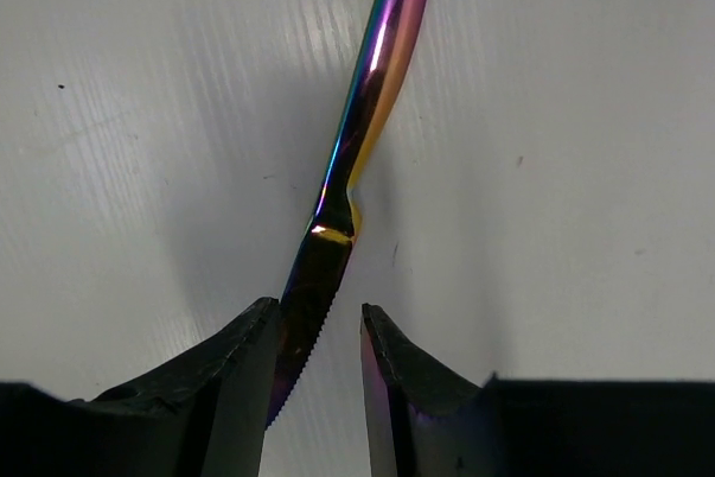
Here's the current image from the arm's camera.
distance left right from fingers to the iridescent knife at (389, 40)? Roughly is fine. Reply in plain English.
The lateral move that lines the hand up with the iridescent knife at (389, 40) is 0.02 metres right.
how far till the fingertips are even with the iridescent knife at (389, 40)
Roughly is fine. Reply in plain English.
Moving straight along its axis, the tool tip reaches the level of the iridescent knife at (389, 40) after 0.07 metres.
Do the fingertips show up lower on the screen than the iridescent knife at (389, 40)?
Yes.
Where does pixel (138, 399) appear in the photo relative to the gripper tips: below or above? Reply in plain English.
Pixel (138, 399) appears below the gripper tips in the photo.
